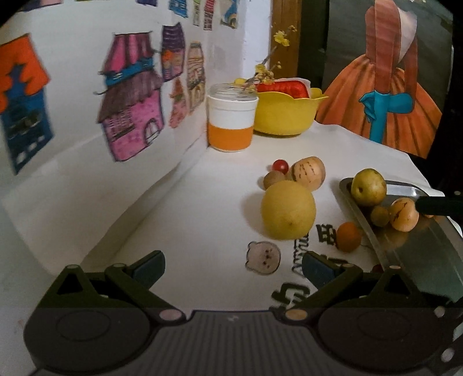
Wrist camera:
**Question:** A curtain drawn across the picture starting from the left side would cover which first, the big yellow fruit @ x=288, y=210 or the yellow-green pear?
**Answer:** the big yellow fruit

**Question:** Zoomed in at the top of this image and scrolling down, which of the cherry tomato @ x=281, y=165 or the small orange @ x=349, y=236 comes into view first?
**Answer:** the cherry tomato

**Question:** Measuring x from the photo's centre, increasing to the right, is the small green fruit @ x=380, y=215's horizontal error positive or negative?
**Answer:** positive

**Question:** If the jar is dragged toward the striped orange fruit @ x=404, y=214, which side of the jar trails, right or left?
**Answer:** left

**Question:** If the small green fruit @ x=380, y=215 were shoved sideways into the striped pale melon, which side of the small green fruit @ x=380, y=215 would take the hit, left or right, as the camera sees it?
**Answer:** left

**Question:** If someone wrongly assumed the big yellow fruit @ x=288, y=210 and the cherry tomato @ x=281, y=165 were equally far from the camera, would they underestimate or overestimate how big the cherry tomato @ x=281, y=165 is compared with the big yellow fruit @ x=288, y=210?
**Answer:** underestimate

